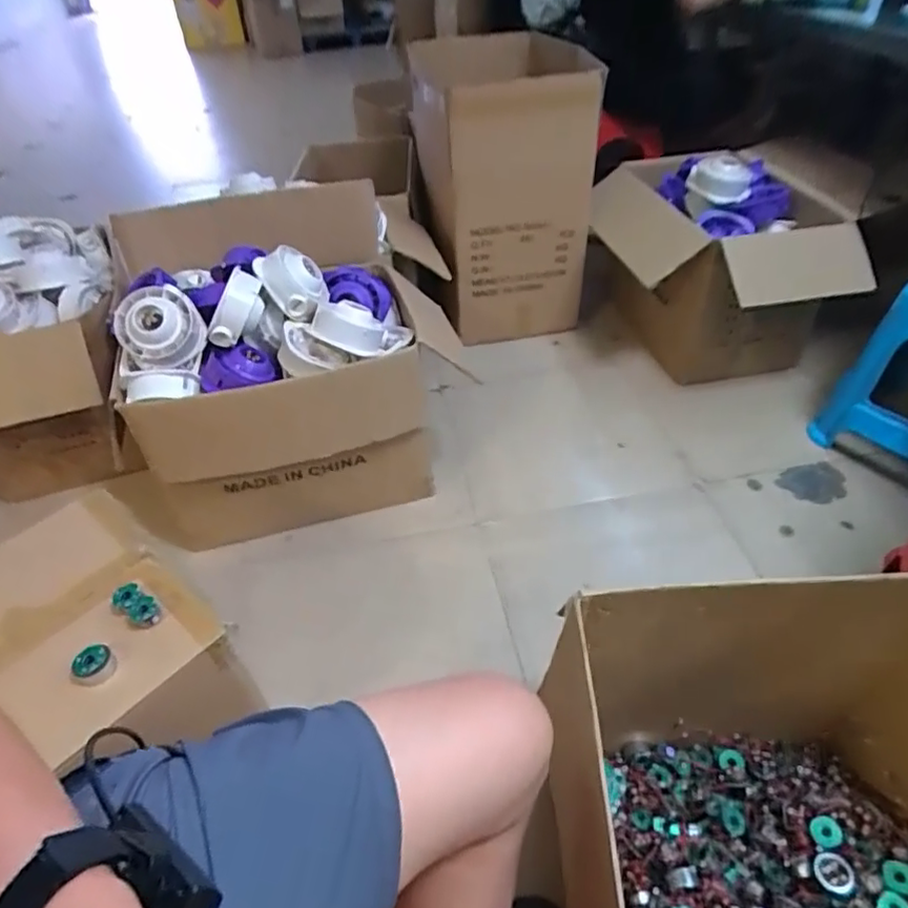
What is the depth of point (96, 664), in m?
0.654
